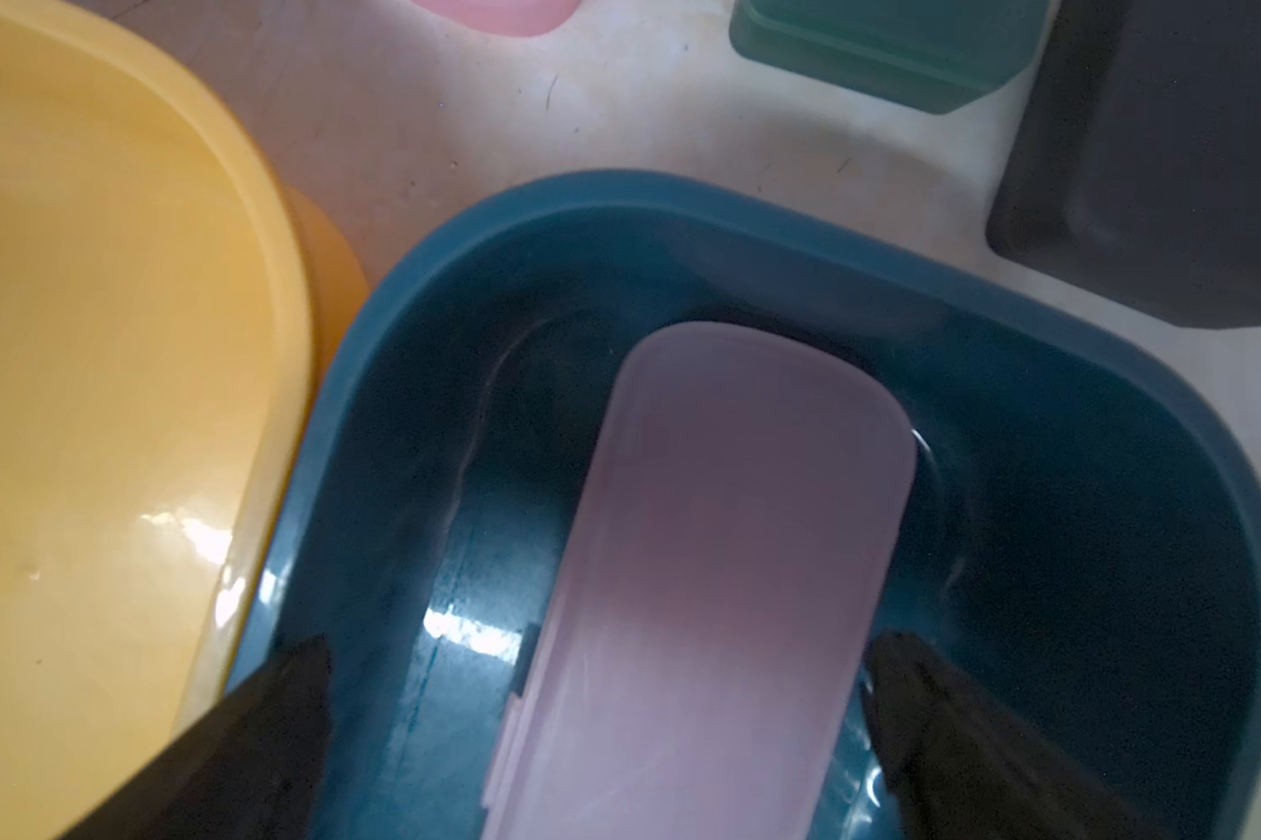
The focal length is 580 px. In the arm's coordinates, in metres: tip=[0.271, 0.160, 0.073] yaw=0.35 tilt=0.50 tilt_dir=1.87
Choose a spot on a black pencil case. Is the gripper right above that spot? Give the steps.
Black pencil case: at (1207, 119)
Spot straight below the gripper: (604, 584)
Offset right in the image ≈ 0.146 m
Offset up in the image ≈ 0.108 m
Image right, in the arm's axes = (cos(yaw), sin(yaw)) = (cos(0.35), sin(0.35)) = (0.939, 0.343)
Image up, in the arm's axes = (-sin(yaw), cos(yaw)) = (-0.343, 0.939)
Move = offset right * image right + offset up * image up = 0.146 * (0.939, 0.343) + 0.108 * (-0.343, 0.939) = (0.100, 0.151) m
Goal = tip + move = (0.271, 0.160) + (0.100, 0.151) = (0.371, 0.311) m
Distance to move = sqrt(0.100^2 + 0.151^2) = 0.181 m
Lined up (within 0.02 m)? 0.181 >= 0.02, so no
